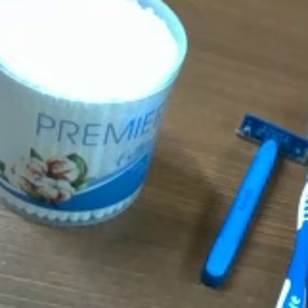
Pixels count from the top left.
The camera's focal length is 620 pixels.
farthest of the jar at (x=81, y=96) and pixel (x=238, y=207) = pixel (x=238, y=207)
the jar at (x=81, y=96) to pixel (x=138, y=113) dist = 1 in
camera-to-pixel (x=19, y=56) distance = 9 in
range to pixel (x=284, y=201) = 13 in
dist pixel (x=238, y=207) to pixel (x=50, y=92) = 4 in
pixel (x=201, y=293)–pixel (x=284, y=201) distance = 3 in
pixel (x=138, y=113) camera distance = 10 in
